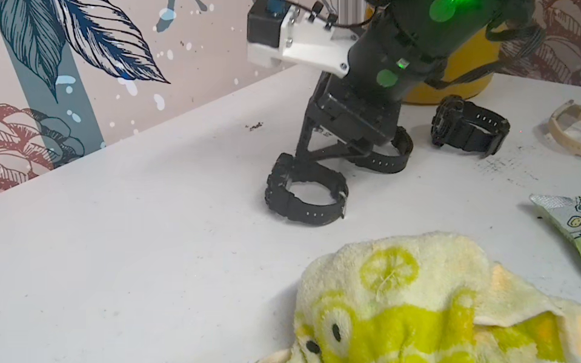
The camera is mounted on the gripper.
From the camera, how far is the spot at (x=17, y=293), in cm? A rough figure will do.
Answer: ~35 centimetres.
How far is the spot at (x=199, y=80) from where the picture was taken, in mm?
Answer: ~716 millimetres.
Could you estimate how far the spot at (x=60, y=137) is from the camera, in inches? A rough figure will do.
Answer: ~22 inches.
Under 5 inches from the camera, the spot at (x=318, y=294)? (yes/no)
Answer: No.
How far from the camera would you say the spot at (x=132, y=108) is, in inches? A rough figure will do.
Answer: ~25 inches.
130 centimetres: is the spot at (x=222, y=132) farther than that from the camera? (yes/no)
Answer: No.
